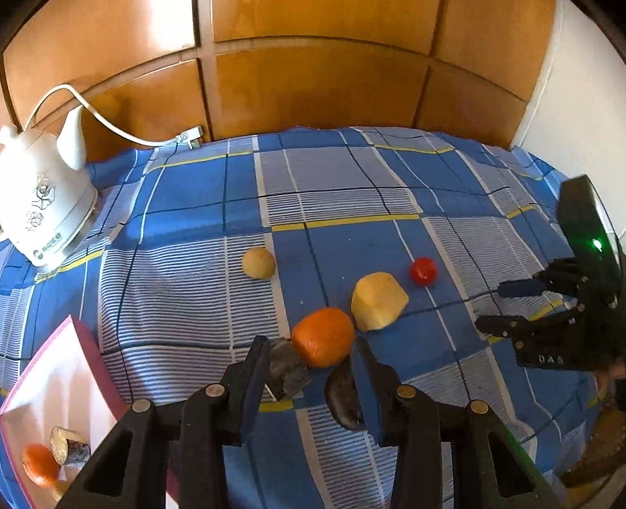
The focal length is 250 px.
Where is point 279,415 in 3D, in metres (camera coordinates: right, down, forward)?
(-0.022, 0.105, 0.140)

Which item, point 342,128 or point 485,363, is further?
point 342,128

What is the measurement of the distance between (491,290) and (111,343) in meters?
0.36

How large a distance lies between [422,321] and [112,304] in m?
0.26

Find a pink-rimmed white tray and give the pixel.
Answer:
[78, 347]

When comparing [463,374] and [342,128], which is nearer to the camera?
[463,374]

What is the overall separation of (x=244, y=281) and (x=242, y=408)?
0.15 m

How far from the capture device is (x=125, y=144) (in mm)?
314

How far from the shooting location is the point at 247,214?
0.25m

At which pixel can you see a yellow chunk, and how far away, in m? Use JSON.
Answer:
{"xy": [378, 299], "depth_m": 0.174}

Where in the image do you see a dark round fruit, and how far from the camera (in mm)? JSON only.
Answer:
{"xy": [344, 400], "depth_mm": 124}

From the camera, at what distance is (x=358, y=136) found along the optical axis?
1.230 ft

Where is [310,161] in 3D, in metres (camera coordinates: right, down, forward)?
(-0.003, -0.125, 0.320)

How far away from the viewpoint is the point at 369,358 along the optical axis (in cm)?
9.1

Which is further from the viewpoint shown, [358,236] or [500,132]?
[500,132]

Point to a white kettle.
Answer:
(37, 204)

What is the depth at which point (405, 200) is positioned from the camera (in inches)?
11.19

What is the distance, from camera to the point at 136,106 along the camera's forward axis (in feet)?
0.90

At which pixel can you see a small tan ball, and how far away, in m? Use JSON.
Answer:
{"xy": [258, 262], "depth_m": 0.196}

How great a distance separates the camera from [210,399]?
6.4 cm

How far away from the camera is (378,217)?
0.863 feet

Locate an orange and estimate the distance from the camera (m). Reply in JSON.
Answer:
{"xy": [323, 337], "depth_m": 0.145}

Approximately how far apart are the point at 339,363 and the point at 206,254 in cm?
15.0
